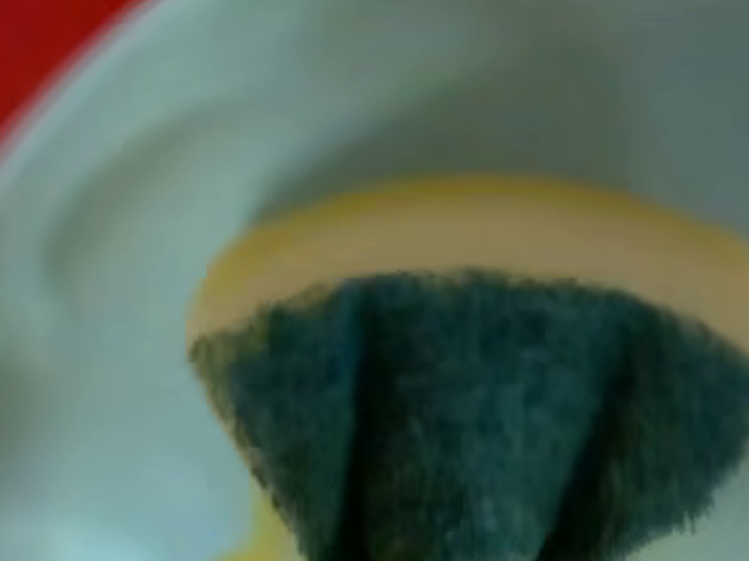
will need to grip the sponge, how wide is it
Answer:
About 58 mm across.
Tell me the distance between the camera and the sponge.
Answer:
Close to 92 mm.
